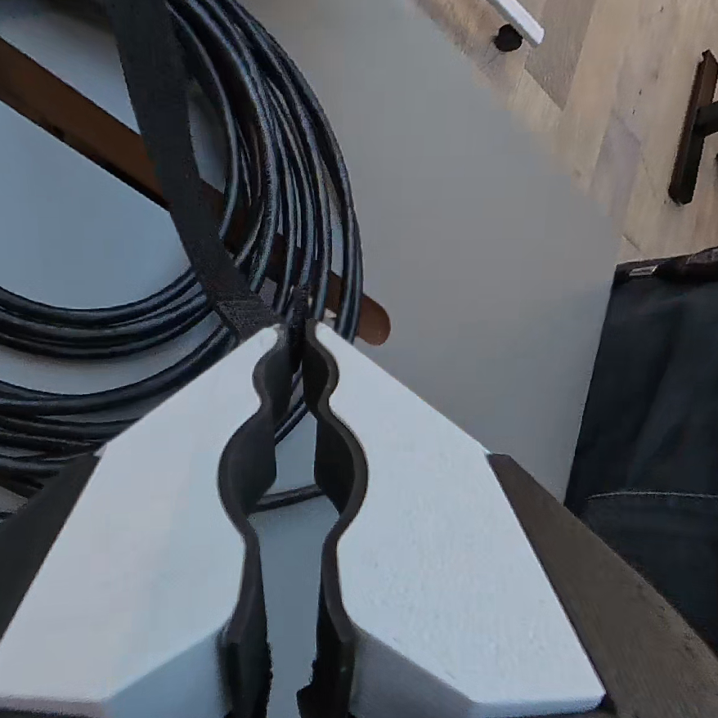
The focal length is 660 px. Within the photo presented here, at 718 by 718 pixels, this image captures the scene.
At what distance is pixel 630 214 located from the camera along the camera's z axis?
192.5cm

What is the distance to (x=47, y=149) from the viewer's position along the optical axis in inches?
8.84

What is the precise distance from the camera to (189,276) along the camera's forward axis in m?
0.24

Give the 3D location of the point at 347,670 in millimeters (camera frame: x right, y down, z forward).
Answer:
(-2, 34, 70)

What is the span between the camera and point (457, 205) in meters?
0.35

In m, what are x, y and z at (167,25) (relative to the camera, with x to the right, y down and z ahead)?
(-0.064, -0.107, 0.215)

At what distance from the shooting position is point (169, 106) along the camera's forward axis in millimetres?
210

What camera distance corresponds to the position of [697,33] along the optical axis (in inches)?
89.69

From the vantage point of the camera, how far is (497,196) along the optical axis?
0.38 metres

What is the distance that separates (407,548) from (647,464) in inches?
13.54

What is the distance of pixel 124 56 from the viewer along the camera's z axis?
7.72 inches

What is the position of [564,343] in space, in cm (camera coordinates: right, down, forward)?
(11.8, -0.8, 40.1)

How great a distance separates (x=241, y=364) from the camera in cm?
11.6
